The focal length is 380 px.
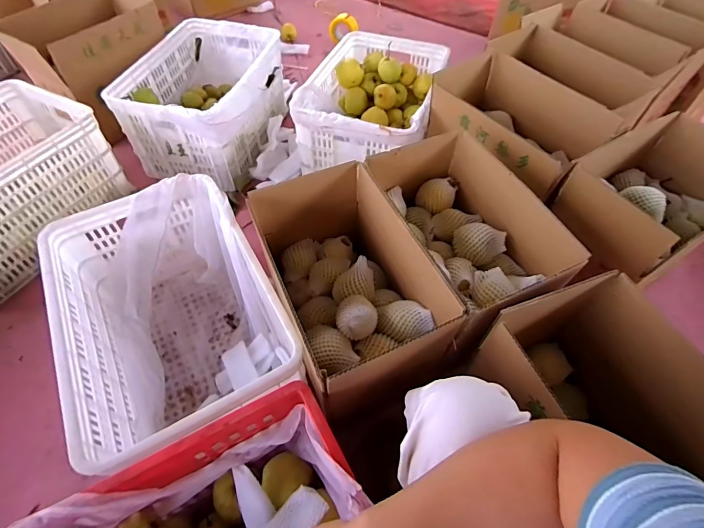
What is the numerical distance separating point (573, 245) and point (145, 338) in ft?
2.99

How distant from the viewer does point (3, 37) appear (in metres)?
1.10

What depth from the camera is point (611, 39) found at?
129.3cm

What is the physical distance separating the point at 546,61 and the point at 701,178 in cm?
58.5

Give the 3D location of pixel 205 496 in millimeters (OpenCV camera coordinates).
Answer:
(-268, 424, 699)

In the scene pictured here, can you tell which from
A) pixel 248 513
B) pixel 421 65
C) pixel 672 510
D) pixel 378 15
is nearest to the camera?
pixel 672 510

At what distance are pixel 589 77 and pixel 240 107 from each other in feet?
3.51

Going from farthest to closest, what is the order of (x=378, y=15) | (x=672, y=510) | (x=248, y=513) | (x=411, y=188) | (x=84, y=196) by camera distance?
(x=378, y=15) → (x=84, y=196) → (x=411, y=188) → (x=248, y=513) → (x=672, y=510)

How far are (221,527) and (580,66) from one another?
151.6cm

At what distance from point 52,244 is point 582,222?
1.12 metres

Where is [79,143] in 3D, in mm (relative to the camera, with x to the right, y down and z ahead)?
(-731, -323, 1028)

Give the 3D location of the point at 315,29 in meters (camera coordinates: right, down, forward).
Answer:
(-0.188, -1.210, 1.976)

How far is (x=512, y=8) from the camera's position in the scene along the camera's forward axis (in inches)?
69.15

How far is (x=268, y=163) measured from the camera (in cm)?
126.3

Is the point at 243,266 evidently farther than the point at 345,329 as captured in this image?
Yes

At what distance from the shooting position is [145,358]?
84.9cm

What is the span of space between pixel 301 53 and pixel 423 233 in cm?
135.9

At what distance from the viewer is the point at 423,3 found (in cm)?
217.6

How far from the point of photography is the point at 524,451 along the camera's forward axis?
32.1cm

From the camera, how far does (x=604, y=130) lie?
96.1 centimetres

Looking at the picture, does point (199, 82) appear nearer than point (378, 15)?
Yes

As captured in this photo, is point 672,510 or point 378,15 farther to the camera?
point 378,15

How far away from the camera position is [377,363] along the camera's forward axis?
610 millimetres
